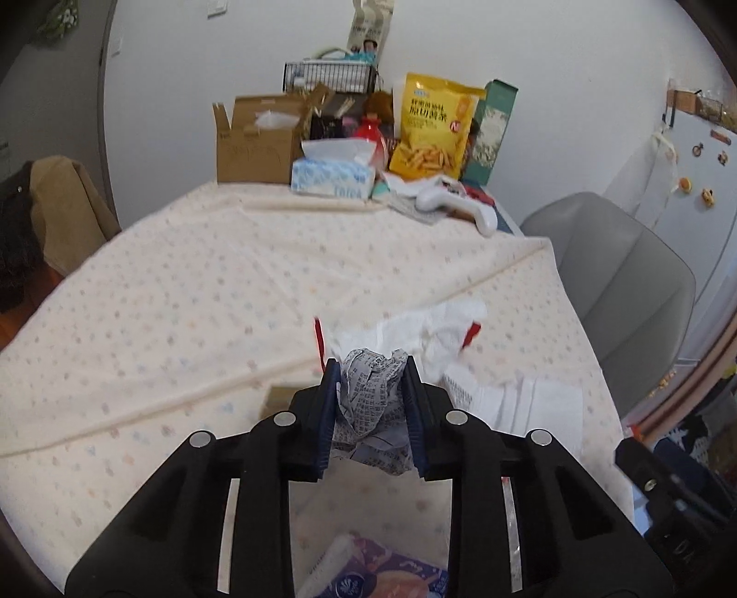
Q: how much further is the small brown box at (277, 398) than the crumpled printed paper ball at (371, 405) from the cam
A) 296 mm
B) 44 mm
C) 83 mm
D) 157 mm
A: C)
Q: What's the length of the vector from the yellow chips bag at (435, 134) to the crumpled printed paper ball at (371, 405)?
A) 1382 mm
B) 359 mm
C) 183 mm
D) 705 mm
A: D)
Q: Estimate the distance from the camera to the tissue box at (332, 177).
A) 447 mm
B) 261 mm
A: A)
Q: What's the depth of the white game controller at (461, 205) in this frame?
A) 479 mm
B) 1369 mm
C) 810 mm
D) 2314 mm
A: A)
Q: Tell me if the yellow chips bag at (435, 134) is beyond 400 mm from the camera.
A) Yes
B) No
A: A)
